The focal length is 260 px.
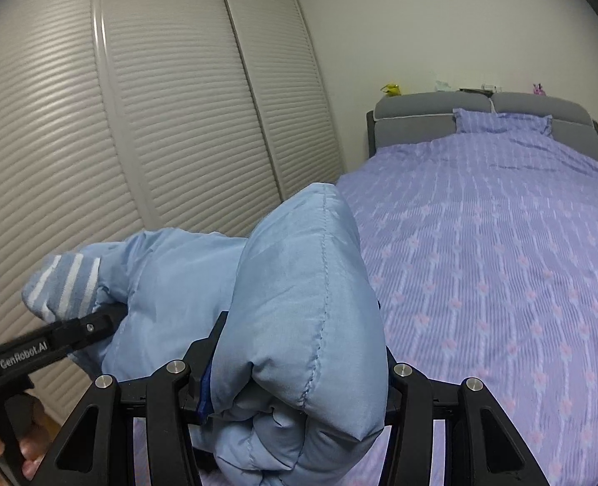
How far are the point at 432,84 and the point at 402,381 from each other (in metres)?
2.00

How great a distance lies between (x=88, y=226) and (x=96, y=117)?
1.460 feet

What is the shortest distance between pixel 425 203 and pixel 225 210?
99.3 centimetres

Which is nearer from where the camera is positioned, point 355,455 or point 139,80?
point 355,455

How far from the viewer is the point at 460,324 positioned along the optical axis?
0.28 m

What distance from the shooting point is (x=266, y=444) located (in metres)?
0.07

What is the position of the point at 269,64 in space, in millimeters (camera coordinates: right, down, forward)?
(-186, -1215, 1447)

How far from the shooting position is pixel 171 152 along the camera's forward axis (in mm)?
1031

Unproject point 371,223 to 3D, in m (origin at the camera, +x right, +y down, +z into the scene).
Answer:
(0.174, -0.046, 0.603)

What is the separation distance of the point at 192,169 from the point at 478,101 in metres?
1.72

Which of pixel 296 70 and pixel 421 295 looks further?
pixel 296 70

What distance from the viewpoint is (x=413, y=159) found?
1107mm

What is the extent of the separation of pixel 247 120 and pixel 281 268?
1500 mm

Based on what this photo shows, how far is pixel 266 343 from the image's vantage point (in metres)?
0.07

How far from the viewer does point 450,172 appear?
0.82m

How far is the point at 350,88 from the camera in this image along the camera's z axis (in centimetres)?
178.0

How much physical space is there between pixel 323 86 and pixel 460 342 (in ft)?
7.14

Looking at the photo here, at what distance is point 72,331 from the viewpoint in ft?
0.41

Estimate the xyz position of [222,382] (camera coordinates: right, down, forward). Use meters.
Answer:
(-0.024, 0.043, 0.070)

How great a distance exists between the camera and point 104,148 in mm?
765

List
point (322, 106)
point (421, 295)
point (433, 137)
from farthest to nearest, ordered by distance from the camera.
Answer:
1. point (322, 106)
2. point (433, 137)
3. point (421, 295)

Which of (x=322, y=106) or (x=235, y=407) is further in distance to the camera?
(x=322, y=106)

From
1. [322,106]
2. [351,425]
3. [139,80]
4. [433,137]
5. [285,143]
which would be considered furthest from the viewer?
[322,106]
